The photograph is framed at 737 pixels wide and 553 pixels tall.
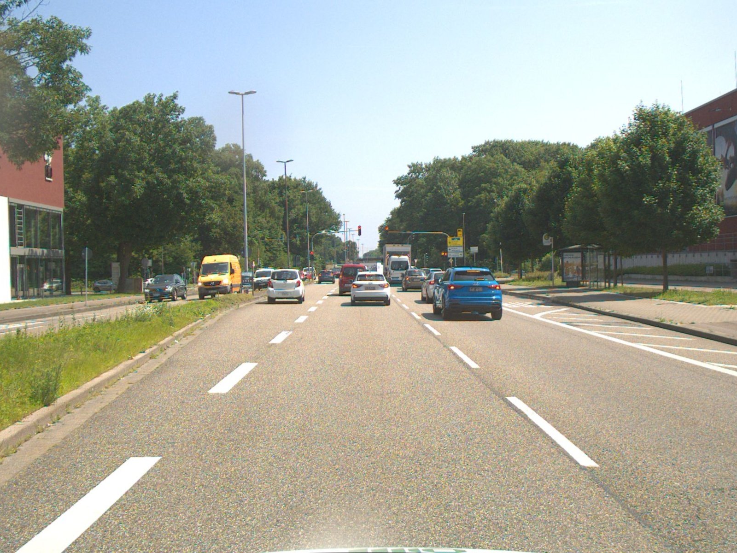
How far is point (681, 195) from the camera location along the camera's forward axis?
32433 mm

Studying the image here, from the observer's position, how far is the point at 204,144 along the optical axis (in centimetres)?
6185

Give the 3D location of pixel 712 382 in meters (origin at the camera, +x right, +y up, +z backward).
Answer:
(4.68, -1.37, -10.14)

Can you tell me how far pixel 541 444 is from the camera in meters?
6.58

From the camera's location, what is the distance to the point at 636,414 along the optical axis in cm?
786

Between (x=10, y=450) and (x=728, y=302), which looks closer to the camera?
(x=10, y=450)

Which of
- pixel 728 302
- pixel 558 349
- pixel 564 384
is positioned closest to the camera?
pixel 564 384

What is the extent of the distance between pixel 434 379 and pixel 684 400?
3229mm

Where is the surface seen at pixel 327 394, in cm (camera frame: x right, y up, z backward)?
(-50, -137, -912)

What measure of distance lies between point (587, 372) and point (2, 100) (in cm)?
2327

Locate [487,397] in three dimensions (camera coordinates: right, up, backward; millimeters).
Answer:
(1438, -1399, -9012)

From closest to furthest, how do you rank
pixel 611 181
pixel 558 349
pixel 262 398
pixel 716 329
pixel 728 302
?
pixel 262 398, pixel 558 349, pixel 716 329, pixel 728 302, pixel 611 181

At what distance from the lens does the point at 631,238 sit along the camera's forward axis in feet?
111

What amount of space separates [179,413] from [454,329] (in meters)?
11.6

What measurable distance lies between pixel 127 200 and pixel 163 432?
5177cm

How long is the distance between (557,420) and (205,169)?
63.1 m

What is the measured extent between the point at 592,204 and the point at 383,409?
34.4 metres

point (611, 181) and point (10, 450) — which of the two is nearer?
point (10, 450)

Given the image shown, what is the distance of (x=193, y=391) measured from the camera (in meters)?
9.29

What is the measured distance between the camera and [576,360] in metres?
12.5

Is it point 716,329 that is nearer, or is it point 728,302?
point 716,329

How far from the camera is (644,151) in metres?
31.6

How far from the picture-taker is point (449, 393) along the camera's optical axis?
363 inches
